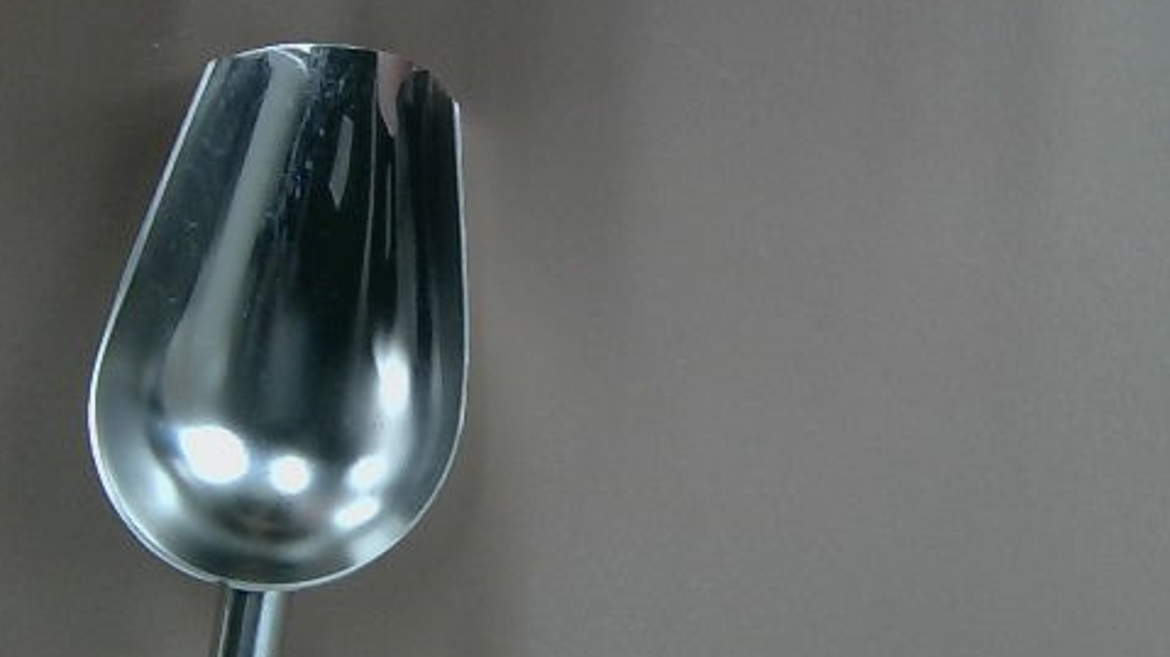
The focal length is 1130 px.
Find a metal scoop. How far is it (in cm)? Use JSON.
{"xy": [294, 326], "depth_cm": 30.0}
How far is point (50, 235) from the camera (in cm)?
33.0
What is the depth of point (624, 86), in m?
0.320
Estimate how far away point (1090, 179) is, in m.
0.318
